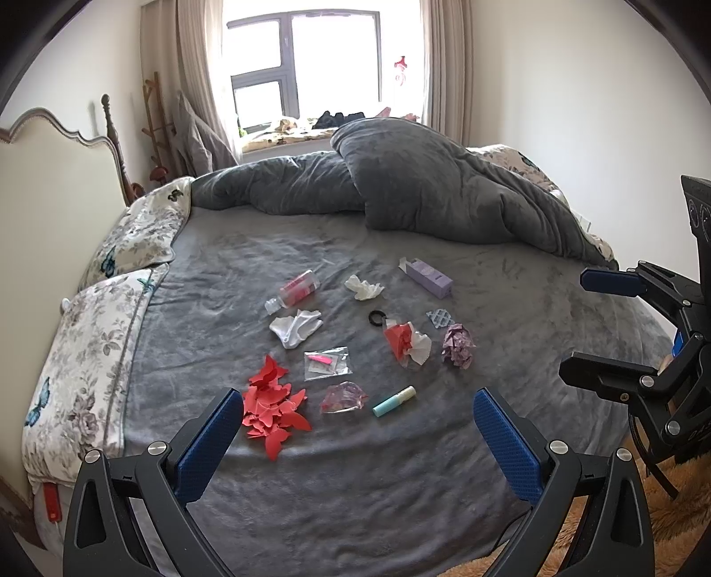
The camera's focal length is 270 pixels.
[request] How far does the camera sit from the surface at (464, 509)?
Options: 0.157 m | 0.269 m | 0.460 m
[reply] 0.269 m
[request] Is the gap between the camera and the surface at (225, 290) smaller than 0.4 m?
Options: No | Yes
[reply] No
